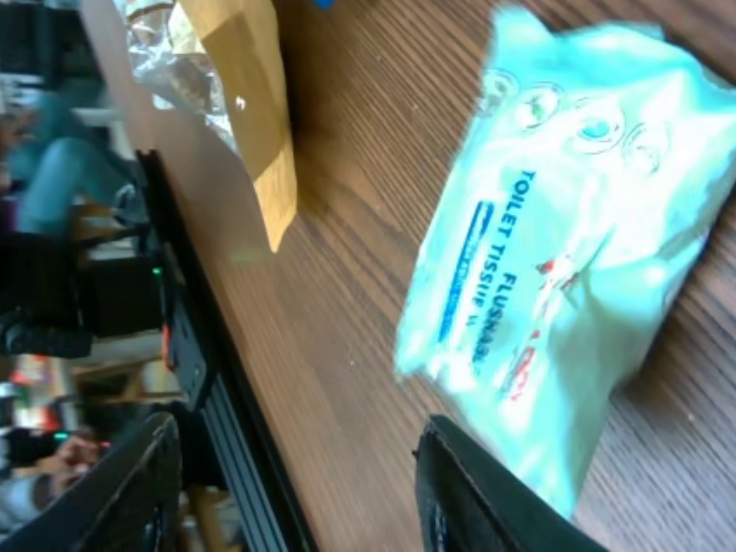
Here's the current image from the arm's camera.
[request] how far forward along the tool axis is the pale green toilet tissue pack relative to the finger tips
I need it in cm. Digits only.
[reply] 6.0
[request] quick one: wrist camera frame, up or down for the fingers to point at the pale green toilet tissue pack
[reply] up
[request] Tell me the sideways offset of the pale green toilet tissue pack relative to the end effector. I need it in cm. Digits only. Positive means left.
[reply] -7.4
